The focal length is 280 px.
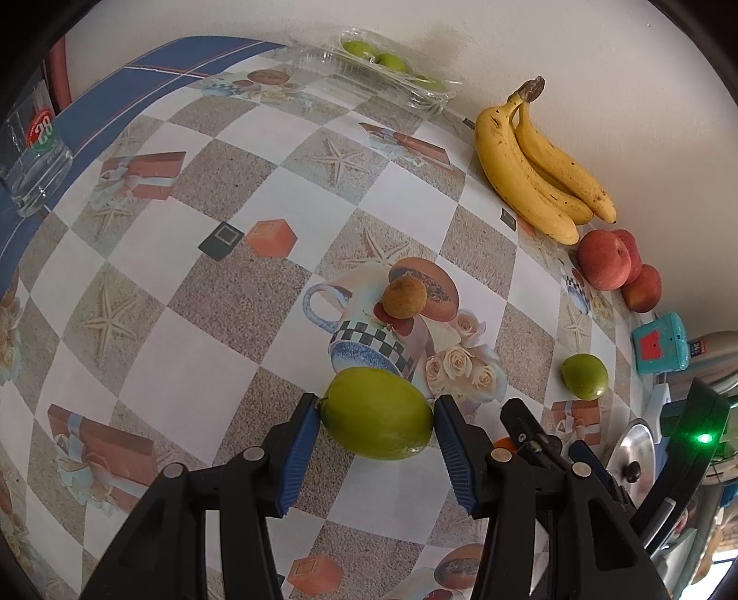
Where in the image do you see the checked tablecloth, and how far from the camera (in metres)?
(185, 393), 0.120 metres

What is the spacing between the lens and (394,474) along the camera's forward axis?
0.143m

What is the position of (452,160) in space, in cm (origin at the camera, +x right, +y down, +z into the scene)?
(7.9, -16.4, 24.2)

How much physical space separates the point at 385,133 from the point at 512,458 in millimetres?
267

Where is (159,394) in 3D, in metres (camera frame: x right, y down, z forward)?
(-0.112, 0.036, 0.114)

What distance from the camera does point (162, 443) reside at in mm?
107

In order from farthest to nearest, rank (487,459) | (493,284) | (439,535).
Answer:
1. (493,284)
2. (439,535)
3. (487,459)

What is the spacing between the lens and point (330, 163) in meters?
0.185

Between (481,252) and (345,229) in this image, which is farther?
(481,252)

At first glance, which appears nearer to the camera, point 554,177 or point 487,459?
point 487,459

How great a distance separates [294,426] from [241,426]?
5.6 cm

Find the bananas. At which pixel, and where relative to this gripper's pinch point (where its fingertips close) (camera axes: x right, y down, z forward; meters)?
(535, 180), offset (0.173, -0.188, 0.107)

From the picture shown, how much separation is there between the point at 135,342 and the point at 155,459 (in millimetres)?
64

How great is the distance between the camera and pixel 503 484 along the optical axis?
63mm

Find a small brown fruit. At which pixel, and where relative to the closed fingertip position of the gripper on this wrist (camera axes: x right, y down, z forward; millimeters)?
(405, 298), offset (17, -49, 24)

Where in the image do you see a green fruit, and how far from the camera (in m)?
(377, 413), 0.104 m

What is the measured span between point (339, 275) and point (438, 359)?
7.9cm

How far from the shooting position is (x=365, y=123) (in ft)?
0.712

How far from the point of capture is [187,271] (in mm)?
136

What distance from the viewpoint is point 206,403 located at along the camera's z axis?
0.402 feet

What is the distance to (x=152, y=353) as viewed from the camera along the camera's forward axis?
0.388ft
